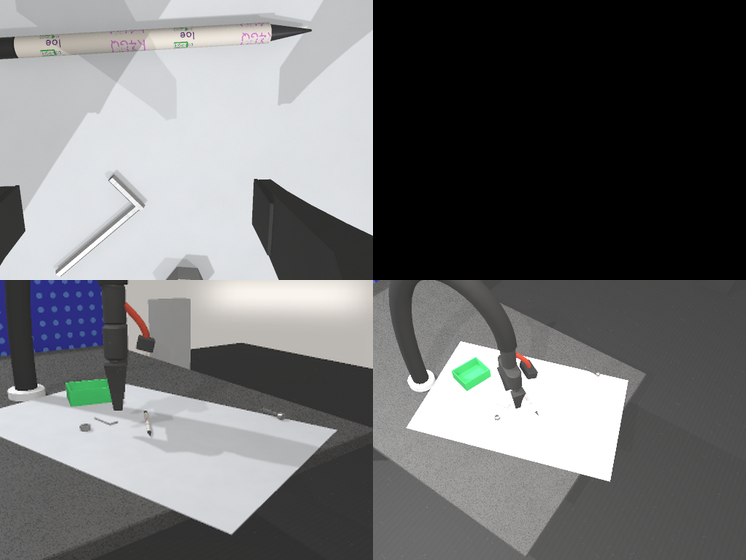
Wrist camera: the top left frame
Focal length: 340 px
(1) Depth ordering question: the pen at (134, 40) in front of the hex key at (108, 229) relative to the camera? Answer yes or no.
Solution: Yes.
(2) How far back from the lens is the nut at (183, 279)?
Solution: 172 mm.
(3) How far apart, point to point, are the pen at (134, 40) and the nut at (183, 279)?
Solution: 117 mm.
